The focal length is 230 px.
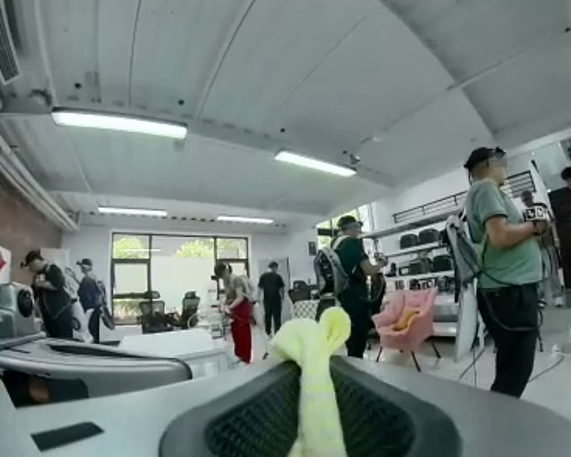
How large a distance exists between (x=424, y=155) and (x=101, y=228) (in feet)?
23.224

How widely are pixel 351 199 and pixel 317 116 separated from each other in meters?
2.679

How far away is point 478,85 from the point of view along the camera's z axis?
1884 millimetres

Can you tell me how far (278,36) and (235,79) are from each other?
602mm

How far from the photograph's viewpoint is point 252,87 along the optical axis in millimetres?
2150

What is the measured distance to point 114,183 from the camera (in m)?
3.637

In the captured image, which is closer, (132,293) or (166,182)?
(166,182)

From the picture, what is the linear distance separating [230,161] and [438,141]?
10.245 ft

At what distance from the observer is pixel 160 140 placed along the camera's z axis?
9.033 feet

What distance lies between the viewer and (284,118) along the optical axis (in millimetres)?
2633

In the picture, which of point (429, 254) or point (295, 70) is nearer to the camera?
point (295, 70)

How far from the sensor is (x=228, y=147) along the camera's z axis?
10.086 ft

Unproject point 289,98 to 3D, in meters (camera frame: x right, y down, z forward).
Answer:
(0.017, -1.368, 2.312)

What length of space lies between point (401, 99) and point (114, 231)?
646.5 cm

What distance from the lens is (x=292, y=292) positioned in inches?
179.29

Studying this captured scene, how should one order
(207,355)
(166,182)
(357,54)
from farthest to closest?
(166,182)
(357,54)
(207,355)

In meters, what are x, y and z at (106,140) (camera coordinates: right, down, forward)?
(-2.275, -1.123, 2.568)

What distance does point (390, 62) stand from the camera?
1801 millimetres

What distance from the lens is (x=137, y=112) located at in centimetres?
219.4

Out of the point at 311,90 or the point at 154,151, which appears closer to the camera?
the point at 311,90

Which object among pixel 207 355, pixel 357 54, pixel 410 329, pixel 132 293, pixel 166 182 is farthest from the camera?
pixel 132 293

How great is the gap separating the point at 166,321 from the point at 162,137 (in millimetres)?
3682

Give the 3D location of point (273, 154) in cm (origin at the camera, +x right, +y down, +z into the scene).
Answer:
(-16.0, -96.6, 300.3)
